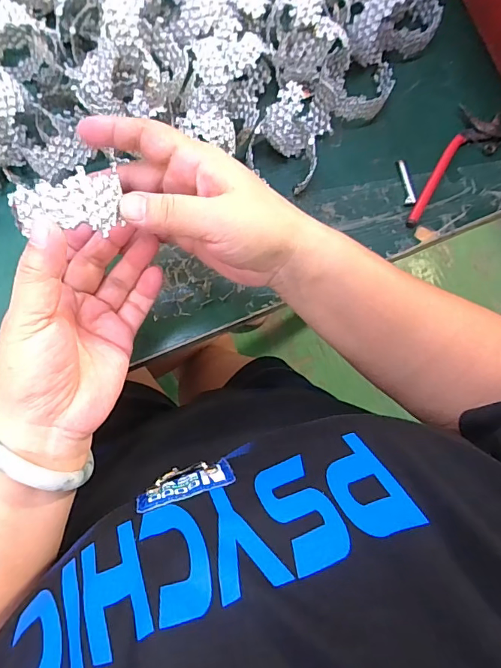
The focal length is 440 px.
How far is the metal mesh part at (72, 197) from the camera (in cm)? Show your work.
Opposite edges: (8, 201), (120, 201)
Real size ≈ 5.5 cm
Apparent size = 120 - 8 = 112 px
Depth = focal length · real size / apparent size = 440 · 5.5 / 112 = 21.6 cm
